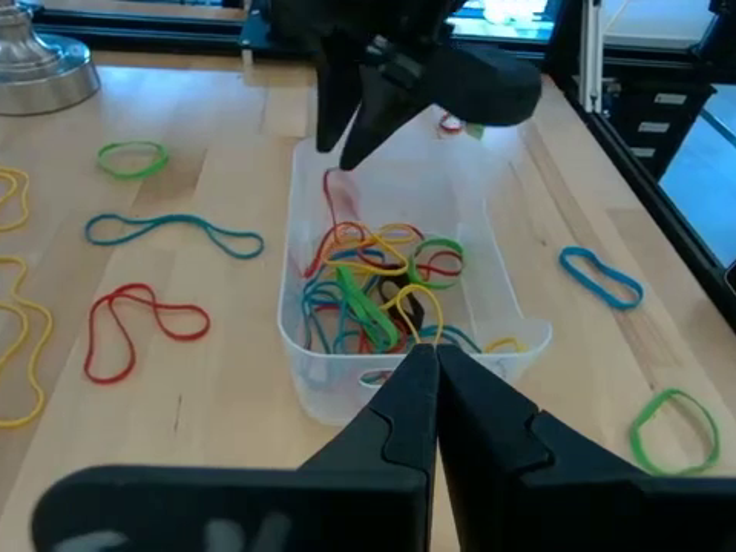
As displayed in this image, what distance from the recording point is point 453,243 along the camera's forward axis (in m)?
0.402

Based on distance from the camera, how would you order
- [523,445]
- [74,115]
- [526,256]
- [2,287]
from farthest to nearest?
1. [74,115]
2. [526,256]
3. [2,287]
4. [523,445]

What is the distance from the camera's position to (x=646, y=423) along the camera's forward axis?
1.002 feet

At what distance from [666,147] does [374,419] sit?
33.41 inches

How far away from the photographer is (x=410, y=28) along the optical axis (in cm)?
26.4

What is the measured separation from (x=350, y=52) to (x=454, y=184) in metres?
0.203

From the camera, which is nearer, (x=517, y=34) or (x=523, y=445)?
(x=523, y=445)

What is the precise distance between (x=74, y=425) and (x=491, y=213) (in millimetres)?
352

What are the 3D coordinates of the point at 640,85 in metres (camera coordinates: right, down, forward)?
(0.379, -0.266, 0.684)

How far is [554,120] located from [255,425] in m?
0.495

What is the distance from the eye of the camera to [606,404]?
313 millimetres

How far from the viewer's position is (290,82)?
1.969ft

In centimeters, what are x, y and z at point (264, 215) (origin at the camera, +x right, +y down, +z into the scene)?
(-8.7, -5.1, 41.9)

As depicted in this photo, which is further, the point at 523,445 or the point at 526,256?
the point at 526,256

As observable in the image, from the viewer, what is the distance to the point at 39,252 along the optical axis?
1.212ft

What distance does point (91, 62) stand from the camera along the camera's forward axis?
0.538 meters

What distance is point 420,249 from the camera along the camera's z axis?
394 millimetres

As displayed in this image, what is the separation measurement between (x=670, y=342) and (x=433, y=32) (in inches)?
10.70

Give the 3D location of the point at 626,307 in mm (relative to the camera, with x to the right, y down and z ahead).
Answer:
(197, 24, 373)

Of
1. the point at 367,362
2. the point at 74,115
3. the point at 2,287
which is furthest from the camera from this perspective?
the point at 74,115

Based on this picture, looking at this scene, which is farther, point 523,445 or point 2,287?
point 2,287

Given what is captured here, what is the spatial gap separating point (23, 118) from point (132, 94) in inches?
4.25

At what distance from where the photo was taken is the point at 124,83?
1.847ft
